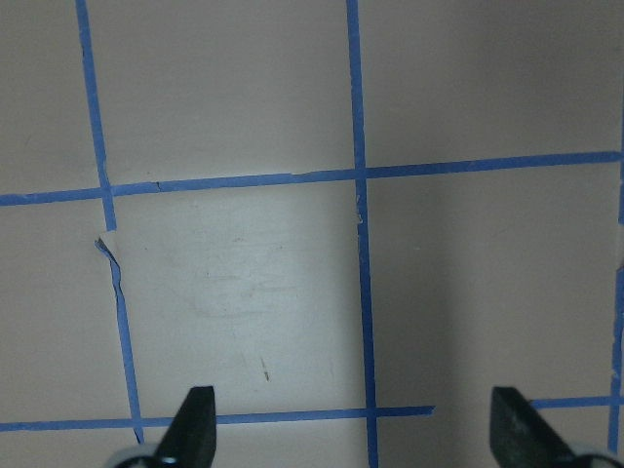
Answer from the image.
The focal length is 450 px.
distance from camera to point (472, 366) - 44.7 centimeters
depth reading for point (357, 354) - 44.9 centimeters
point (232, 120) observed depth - 41.6 centimeters
